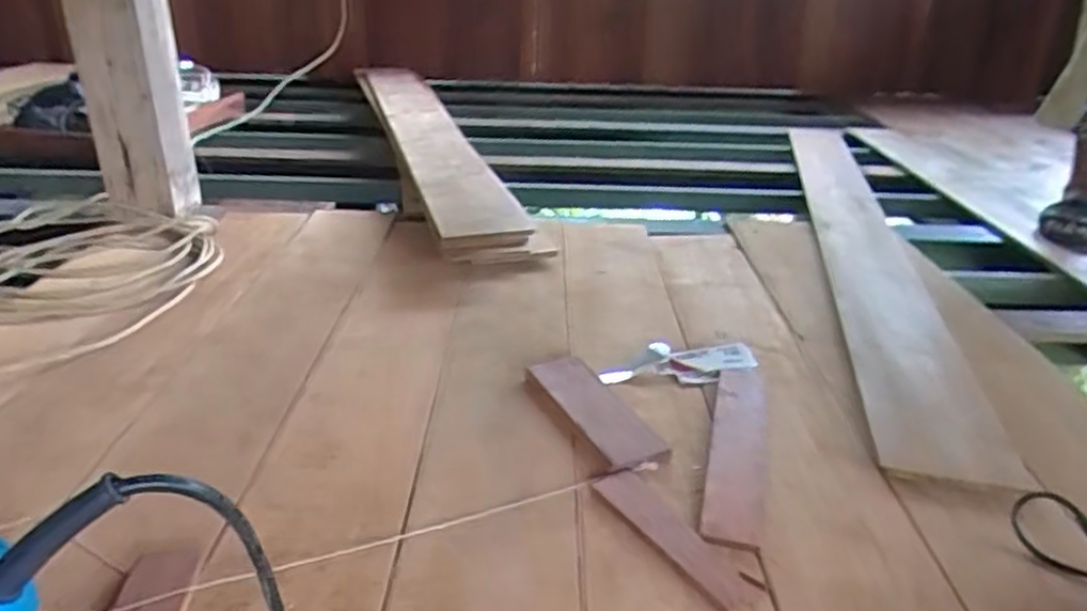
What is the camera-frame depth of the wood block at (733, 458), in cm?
99.0
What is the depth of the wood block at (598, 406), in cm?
102.9
